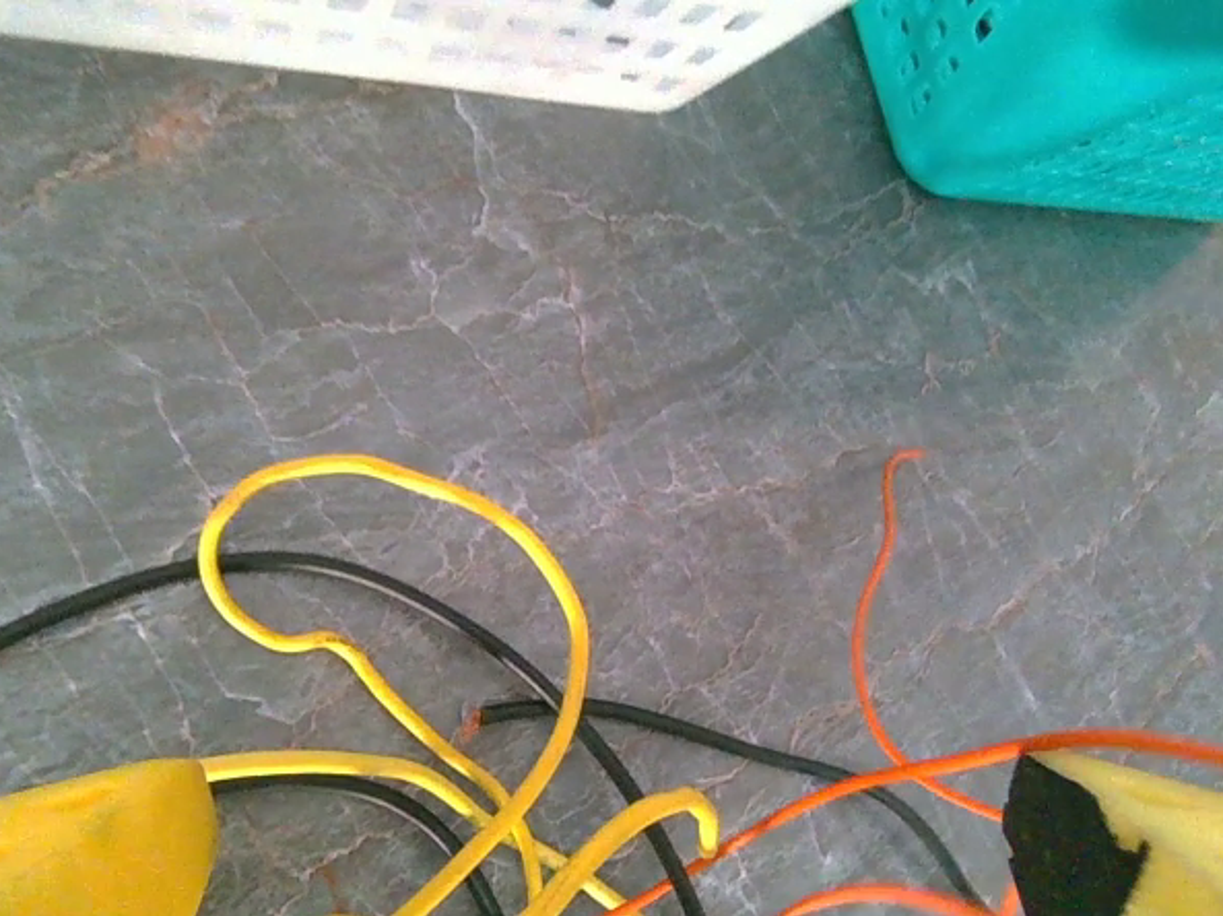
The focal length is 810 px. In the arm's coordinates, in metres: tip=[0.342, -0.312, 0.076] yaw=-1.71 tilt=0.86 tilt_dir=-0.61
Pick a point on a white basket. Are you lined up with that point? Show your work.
White basket: at (597, 52)
Spot straight below the gripper: (455, 780)
Offset right in the image ≈ 0.014 m
Offset up in the image ≈ 0.139 m
Image right, in the arm's axes = (cos(yaw), sin(yaw)) = (cos(-1.71), sin(-1.71)) = (-0.139, -0.990)
Image up, in the arm's axes = (-sin(yaw), cos(yaw)) = (0.990, -0.139)
Move = offset right × image right + offset up × image up = 0.014 × (-0.139, -0.990) + 0.139 × (0.990, -0.139) = (0.136, -0.033) m
New position = tip + move = (0.342, -0.312) + (0.136, -0.033) = (0.478, -0.345) m
Length of the move = √(0.136² + (-0.033)²) = 0.140 m
Lined up (within 0.02 m)? 0.140 ≥ 0.02, so no
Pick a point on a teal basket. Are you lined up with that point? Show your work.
Teal basket: at (1079, 104)
Spot straight below the gripper: (455, 780)
Offset right in the image ≈ 0.123 m
Offset up in the image ≈ 0.145 m
Image right, in the arm's axes = (cos(yaw), sin(yaw)) = (cos(-1.71), sin(-1.71)) = (-0.139, -0.990)
Image up, in the arm's axes = (-sin(yaw), cos(yaw)) = (0.990, -0.139)
Move = offset right × image right + offset up × image up = 0.123 × (-0.139, -0.990) + 0.145 × (0.990, -0.139) = (0.126, -0.142) m
New position = tip + move = (0.342, -0.312) + (0.126, -0.142) = (0.468, -0.454) m
Length of the move = √(0.126² + (-0.142)²) = 0.190 m
Lined up (within 0.02 m)? 0.190 ≥ 0.02, so no
